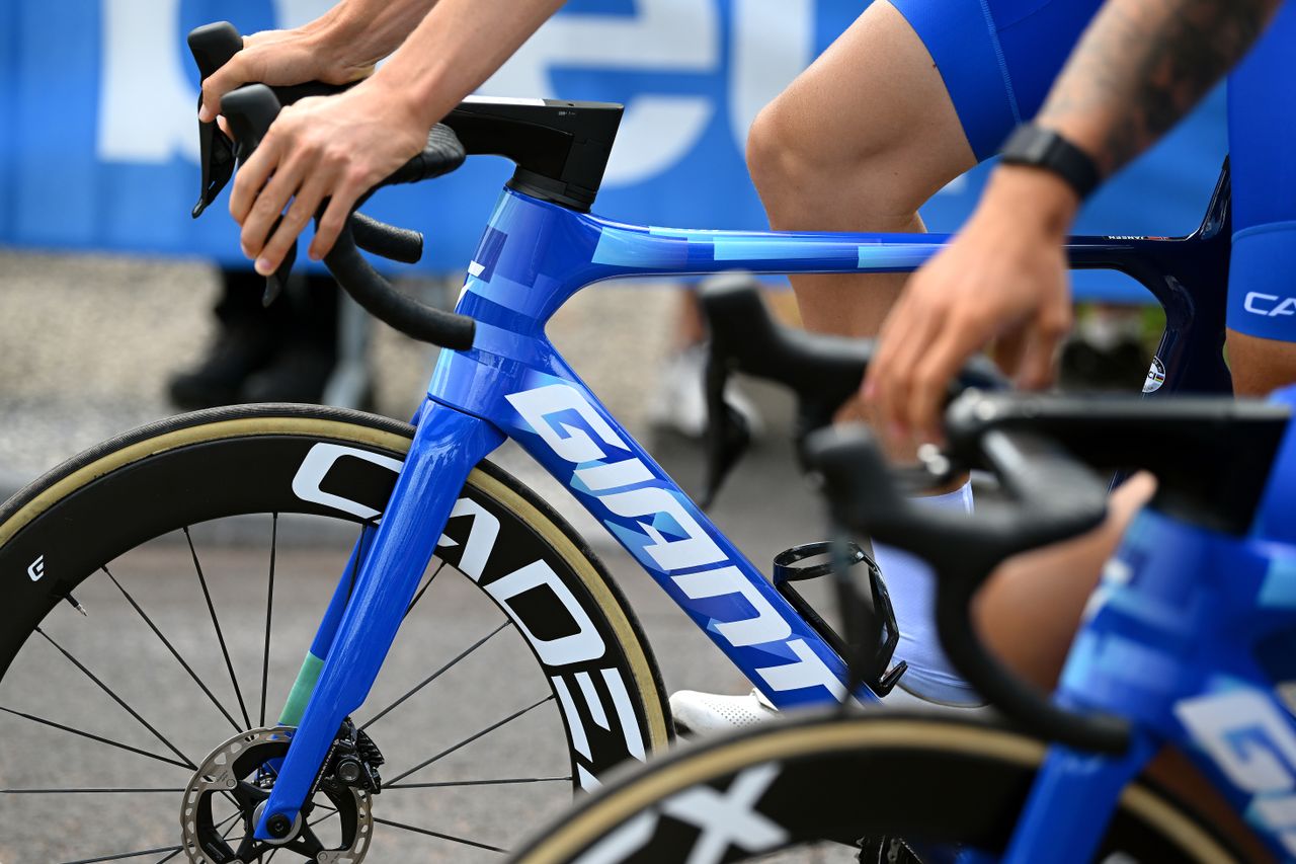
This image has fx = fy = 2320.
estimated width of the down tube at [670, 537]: 0.07 m.
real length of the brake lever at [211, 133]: 0.16 m.
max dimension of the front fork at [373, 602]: 0.38 m.
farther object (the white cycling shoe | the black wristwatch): The white cycling shoe.
